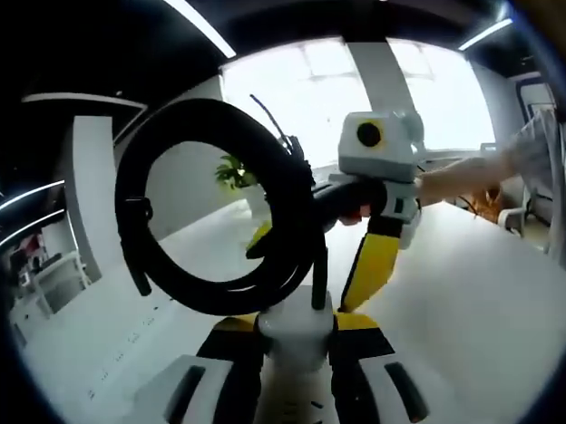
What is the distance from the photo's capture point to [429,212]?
33.6 centimetres

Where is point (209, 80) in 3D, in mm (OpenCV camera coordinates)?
(-997, -1769, 1973)

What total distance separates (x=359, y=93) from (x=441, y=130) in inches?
45.22

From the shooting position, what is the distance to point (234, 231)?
60.4 cm

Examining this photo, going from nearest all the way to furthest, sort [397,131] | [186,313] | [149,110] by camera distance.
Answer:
[397,131] < [186,313] < [149,110]

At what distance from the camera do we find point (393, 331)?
0.117 meters

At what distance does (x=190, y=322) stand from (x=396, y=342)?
0.221 m

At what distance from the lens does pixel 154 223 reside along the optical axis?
246.9 centimetres

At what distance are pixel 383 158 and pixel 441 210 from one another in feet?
1.080

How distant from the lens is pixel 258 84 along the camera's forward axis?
192.1 centimetres

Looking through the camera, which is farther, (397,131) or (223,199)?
(223,199)

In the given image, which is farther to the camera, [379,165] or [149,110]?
[149,110]

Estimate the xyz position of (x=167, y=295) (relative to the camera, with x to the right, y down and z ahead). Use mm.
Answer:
(-196, 136, 256)

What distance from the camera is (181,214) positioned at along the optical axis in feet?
7.743

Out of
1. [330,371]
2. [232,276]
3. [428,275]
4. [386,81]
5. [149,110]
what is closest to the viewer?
[330,371]

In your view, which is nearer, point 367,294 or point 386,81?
point 367,294

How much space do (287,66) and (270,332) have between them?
249.9 cm

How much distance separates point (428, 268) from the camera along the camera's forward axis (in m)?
0.174

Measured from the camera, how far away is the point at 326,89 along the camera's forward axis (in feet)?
5.975

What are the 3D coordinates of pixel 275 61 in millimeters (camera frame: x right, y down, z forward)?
(-116, -1853, 1808)

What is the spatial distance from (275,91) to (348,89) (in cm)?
84.5

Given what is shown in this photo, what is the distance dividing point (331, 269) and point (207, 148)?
2302 millimetres

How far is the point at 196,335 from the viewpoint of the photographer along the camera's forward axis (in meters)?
0.162
